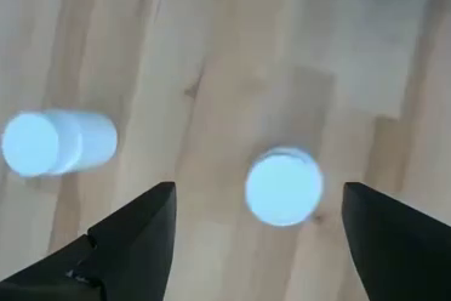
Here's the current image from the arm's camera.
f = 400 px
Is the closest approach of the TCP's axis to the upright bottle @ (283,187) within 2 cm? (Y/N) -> N.
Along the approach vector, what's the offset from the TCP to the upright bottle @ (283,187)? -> 7.7 cm.
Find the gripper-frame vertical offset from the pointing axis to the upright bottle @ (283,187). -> 3.6 cm down.
